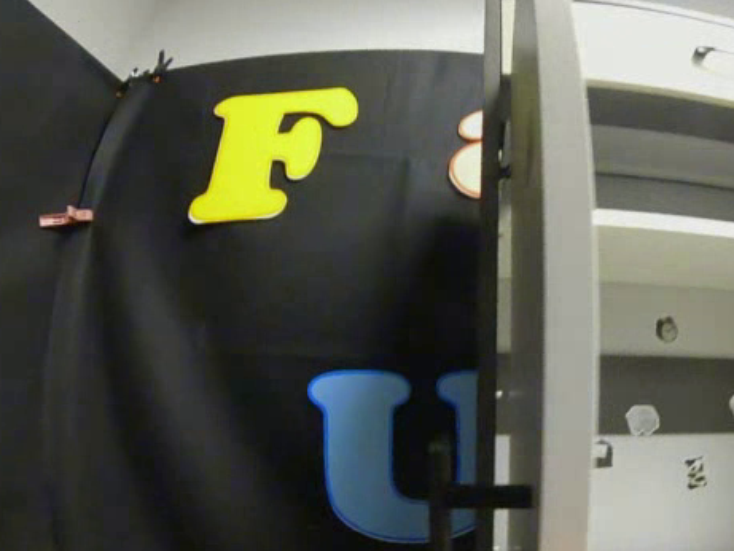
> How far is the surface at (x=204, y=118) from where the picture was taken? Tell me briefly.
That's 86.4 centimetres.
> Please tell me whether the surface at (x=717, y=507) or the surface at (x=362, y=271) is farther from the camera. Tell me briefly.
My answer is the surface at (x=362, y=271).
> between the surface at (x=733, y=53) and the surface at (x=247, y=199) which is further from camera
Tell me briefly.
Looks like the surface at (x=247, y=199).
